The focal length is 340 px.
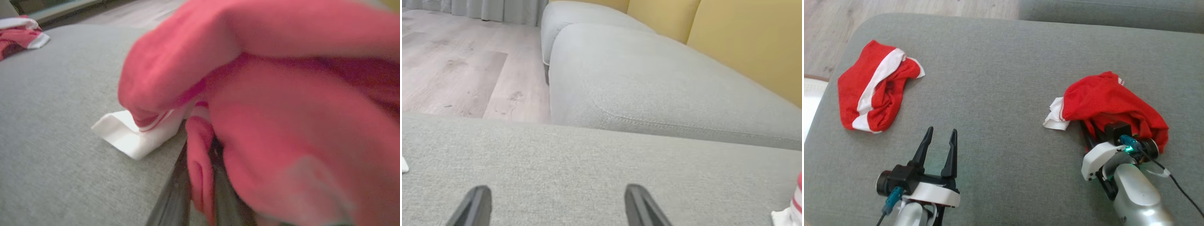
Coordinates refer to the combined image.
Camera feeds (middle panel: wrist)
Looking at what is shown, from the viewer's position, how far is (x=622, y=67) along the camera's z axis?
86.0 cm

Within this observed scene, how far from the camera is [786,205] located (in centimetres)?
32.6

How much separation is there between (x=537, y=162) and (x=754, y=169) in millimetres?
243

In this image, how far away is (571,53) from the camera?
1092 millimetres

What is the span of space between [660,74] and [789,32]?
1.542ft

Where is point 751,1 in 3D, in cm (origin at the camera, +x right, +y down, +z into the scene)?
(50.2, -36.9, 129.0)

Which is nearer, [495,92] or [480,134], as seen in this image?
[480,134]

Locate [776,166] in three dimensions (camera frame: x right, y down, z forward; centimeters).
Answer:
(20.3, 6.4, 41.9)

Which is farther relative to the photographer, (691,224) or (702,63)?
(702,63)

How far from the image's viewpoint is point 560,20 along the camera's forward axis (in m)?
1.827

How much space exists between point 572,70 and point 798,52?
613 mm

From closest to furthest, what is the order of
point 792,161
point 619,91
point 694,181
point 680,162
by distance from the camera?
point 694,181 → point 680,162 → point 792,161 → point 619,91

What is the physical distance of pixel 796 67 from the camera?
1003 mm

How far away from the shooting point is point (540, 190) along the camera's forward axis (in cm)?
26.8

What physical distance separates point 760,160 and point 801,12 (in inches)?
30.73

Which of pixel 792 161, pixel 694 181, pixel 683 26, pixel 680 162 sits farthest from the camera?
pixel 683 26

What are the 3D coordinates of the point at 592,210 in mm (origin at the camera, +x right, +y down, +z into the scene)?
(-7, 75, 256)

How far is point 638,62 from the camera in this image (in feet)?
3.001

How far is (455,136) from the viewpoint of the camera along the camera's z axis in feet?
1.121

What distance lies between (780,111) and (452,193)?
753 mm

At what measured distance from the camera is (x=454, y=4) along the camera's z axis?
3391 mm

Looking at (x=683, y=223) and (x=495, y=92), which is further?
(x=495, y=92)

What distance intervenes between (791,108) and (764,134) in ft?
0.657
